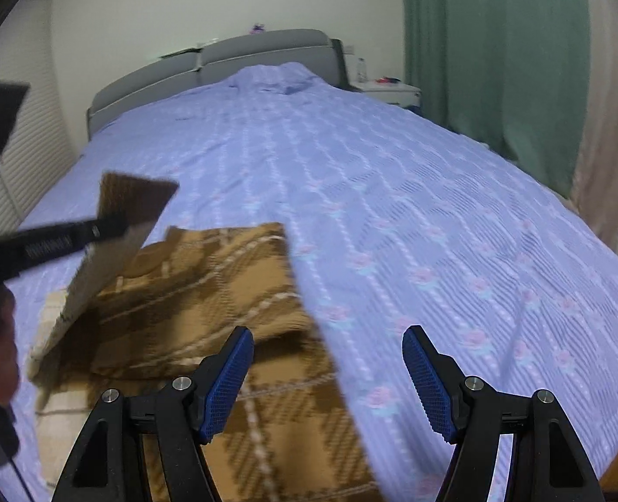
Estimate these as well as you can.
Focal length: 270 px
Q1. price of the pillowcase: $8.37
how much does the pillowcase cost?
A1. $8.37

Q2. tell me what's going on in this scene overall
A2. This is a bedroom with a large bed covered in a lavender floral sheet, with a grey headboard against a pale wall. A brown checked cloth is lying on the bed, with one corner held up by a gripper on the left. Another gripper's black and blue fingers show along the bottom edge, and a white nightstand and a green curtain are in the background.

Q3. Does the camera see the purple bedspread at (412, 201) from a shorter distance than point (195, 88)? (Y/N)
A3. Y

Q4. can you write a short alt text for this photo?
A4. A gripper's view of a brown checked cloth lying partly folded on a bed with a lavender floral cover.

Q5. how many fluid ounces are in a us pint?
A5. 16 fluid ounces

Q6. What is the Euclidean distance between the purple bedspread at (412, 201) and the white nightstand at (389, 90), in centimeters?
A6. approx. 173.1 cm

Q7. Quick one: the grey headboard at (254, 53) or the white nightstand at (389, 90), which is farther out from the camera?
A7. the white nightstand

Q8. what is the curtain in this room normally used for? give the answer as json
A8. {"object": "curtain", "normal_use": "covering a window to block light and give privacy"}

